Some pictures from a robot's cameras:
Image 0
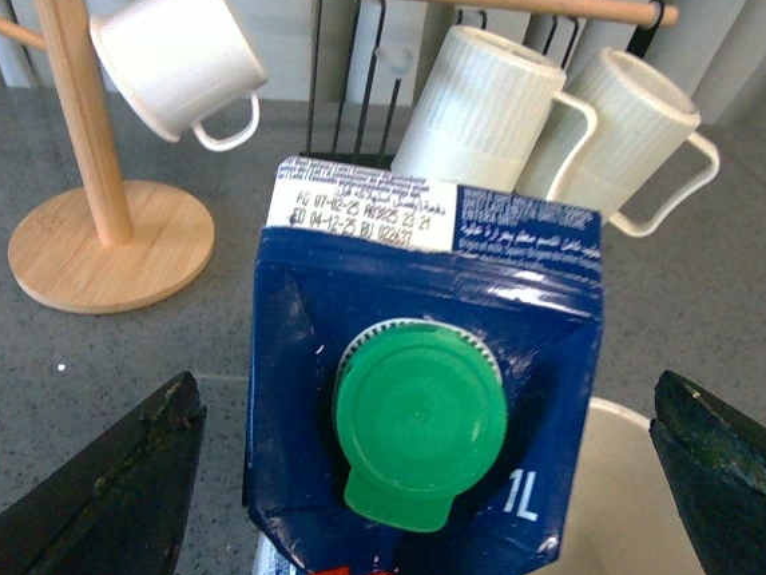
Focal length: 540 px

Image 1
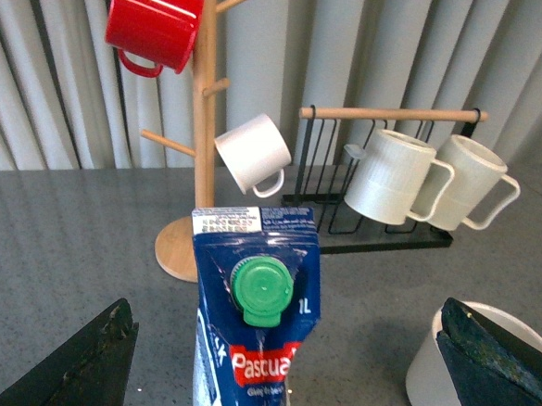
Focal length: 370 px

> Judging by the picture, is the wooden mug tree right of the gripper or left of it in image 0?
left
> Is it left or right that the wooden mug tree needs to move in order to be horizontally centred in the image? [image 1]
right
